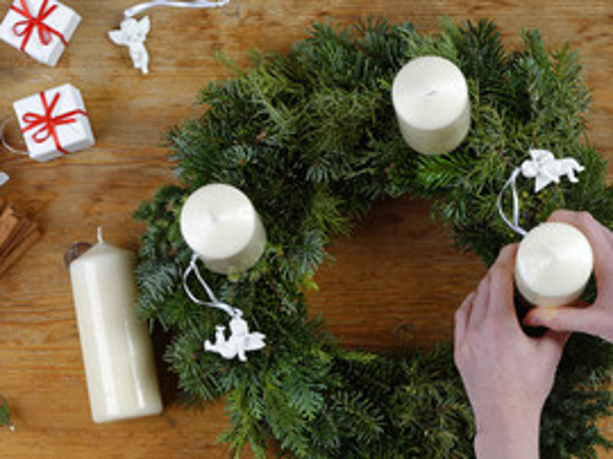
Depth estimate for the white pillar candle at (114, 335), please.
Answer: about 786mm
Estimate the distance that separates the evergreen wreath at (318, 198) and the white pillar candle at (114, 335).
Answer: about 177mm
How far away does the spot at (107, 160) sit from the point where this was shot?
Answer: about 842mm
